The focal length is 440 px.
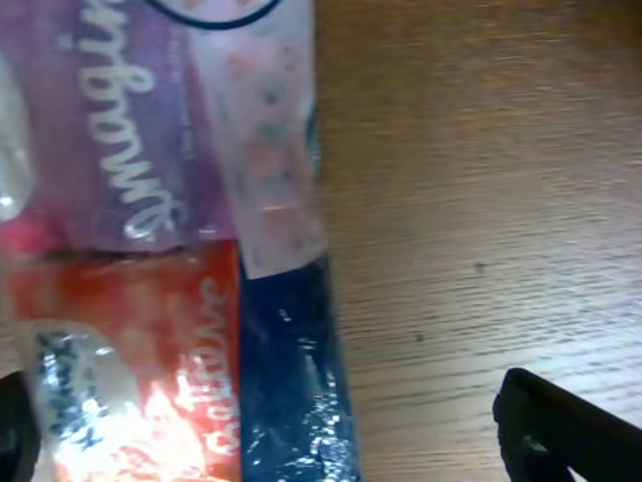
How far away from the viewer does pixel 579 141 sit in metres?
0.139

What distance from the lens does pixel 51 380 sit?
0.083m

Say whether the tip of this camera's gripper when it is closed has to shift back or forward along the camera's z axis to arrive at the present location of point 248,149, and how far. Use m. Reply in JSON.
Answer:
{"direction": "back", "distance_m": 0.023}

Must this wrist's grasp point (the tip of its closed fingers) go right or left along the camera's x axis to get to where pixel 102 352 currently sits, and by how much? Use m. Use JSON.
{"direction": "left", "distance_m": 0.035}

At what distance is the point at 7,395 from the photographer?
0.074m

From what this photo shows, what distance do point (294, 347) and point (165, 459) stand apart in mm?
41

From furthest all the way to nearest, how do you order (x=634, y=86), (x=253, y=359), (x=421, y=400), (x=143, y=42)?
(x=421, y=400) → (x=634, y=86) → (x=253, y=359) → (x=143, y=42)

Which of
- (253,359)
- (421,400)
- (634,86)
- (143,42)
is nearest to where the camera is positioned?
(143,42)

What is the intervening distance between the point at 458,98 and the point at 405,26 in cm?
2.6

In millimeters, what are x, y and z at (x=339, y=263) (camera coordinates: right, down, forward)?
(6, 7, 144)

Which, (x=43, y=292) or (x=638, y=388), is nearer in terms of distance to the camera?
(x=43, y=292)

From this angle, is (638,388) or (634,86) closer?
(634,86)

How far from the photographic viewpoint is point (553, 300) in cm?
15.4

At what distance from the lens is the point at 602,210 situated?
0.146 m

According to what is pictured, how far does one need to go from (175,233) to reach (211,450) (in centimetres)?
5.0

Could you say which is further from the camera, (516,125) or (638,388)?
(638,388)

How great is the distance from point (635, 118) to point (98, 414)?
167 mm

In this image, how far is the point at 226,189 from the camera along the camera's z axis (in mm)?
74

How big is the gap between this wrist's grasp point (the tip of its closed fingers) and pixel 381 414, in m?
0.081

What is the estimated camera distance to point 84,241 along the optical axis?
0.247 feet

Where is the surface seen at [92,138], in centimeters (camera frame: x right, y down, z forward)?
(-3.8, -1.7, 6.8)

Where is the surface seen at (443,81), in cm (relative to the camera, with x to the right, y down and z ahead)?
(3.5, -4.7, 13.0)

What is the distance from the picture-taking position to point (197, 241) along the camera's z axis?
0.077 metres

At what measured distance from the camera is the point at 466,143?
0.446 ft

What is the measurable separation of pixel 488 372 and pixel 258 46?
5.54 inches

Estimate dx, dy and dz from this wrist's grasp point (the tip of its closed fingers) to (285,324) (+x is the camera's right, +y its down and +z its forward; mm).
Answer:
(2, -18, -10)
